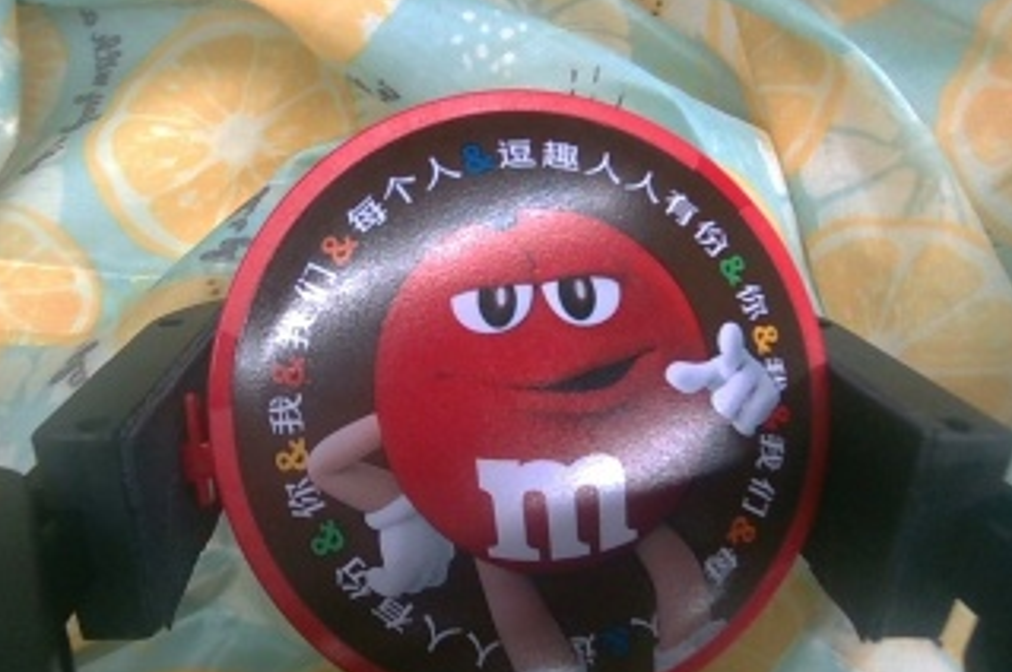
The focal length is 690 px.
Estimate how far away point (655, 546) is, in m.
0.063
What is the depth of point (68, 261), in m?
0.120
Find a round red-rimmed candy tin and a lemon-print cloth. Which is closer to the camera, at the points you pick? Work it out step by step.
Round red-rimmed candy tin: at (518, 372), depth ≈ 6.2 cm
Lemon-print cloth: at (42, 141), depth ≈ 12.7 cm
Comparison: 6.2 < 12.7
Closer to the camera: round red-rimmed candy tin
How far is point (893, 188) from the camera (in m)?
0.116
